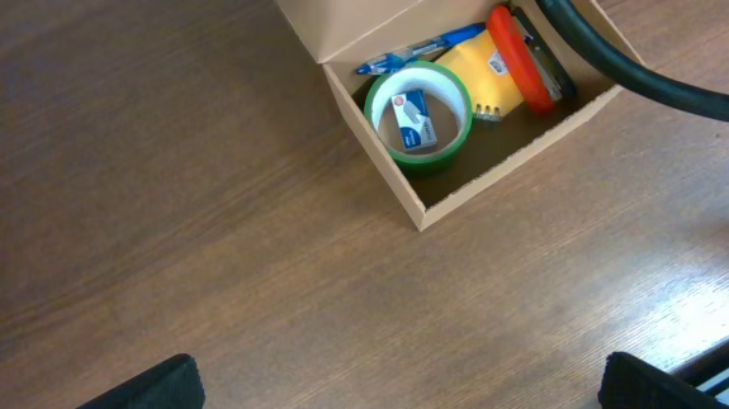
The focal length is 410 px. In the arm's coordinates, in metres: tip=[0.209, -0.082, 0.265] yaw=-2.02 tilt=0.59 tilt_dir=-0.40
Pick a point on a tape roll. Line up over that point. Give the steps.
Tape roll: pixel (426, 76)
Where the gripper would land: (414, 308)
Error right in the picture: about 0.009 m
Error up in the picture: about 0.201 m
Picture right, in the arm's axes = (cos(yaw), sin(yaw)) = (cos(-2.02), sin(-2.02)) = (-0.434, -0.901)
Picture up, in the arm's axes = (-sin(yaw), cos(yaw)) = (0.901, -0.434)
Move = error right * picture right + error up * picture up = 0.009 * (-0.434, -0.901) + 0.201 * (0.901, -0.434) = (0.177, -0.095) m
Goal = tip + move = (0.209, -0.082) + (0.177, -0.095) = (0.386, -0.177) m
Distance to move = sqrt(0.177^2 + (-0.095)^2) = 0.201 m
Lined up before moving (within 0.02 m)? 0.201 >= 0.02, so no
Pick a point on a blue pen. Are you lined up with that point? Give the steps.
Blue pen: pixel (393, 61)
Where the gripper would land: (414, 308)
Error right in the picture: about -0.019 m
Error up in the picture: about 0.202 m
Picture right, in the arm's axes = (cos(yaw), sin(yaw)) = (cos(-2.02), sin(-2.02)) = (-0.434, -0.901)
Picture up, in the arm's axes = (-sin(yaw), cos(yaw)) = (0.901, -0.434)
Move = error right * picture right + error up * picture up = -0.019 * (-0.434, -0.901) + 0.202 * (0.901, -0.434) = (0.190, -0.071) m
Goal = tip + move = (0.209, -0.082) + (0.190, -0.071) = (0.399, -0.153) m
Distance to move = sqrt(0.190^2 + (-0.071)^2) = 0.203 m
Lined up (within 0.02 m)? 0.203 >= 0.02, so no
